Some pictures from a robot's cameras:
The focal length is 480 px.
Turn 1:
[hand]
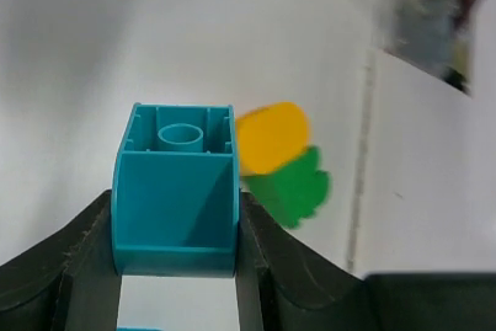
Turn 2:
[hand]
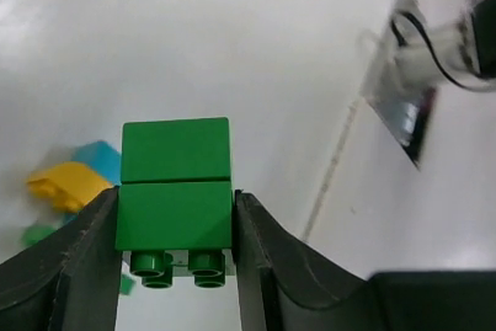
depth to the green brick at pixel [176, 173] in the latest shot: 13.4 cm
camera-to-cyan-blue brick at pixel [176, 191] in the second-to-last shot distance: 12.4 cm
